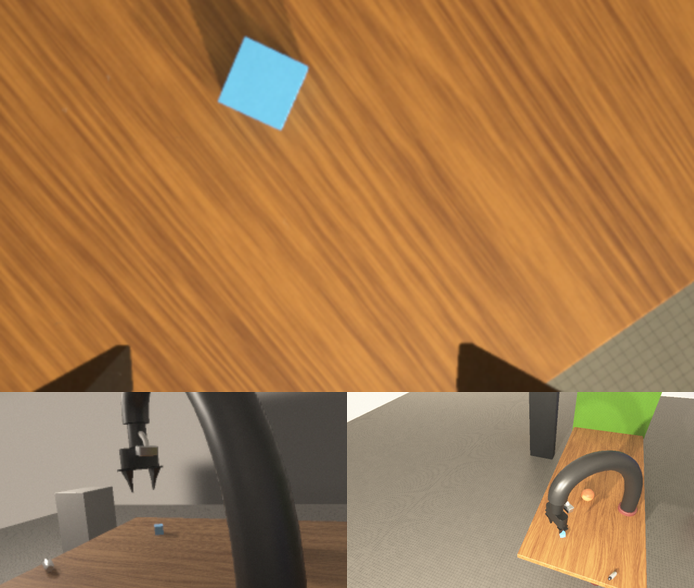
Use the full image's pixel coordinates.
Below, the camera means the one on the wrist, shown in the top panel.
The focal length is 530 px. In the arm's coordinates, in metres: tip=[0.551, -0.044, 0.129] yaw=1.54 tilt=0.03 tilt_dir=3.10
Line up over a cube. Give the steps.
Cube: at (262, 84)
Where the gripper would land: (294, 236)
Gap right in the picture ~ -0.010 m
Gap up in the picture ~ 0.057 m
Picture right, in the arm's axes = (cos(yaw), sin(yaw)) = (cos(1.54), sin(1.54)) = (0.031, 1.000)
Picture up, in the arm's axes = (-sin(yaw), cos(yaw)) = (-1.000, 0.031)
Move = gap right * picture right + gap up * picture up = -0.010 * (0.031, 1.000) + 0.057 * (-1.000, 0.031) = (-0.057, -0.008) m
Goal = tip + move = (0.551, -0.044) + (-0.057, -0.008) = (0.494, -0.052) m
Length of the move = sqrt((-0.057)**2 + (-0.008)**2) = 0.058 m
Lined up to begin with (within 0.02 m)? 0.058 >= 0.02, so no
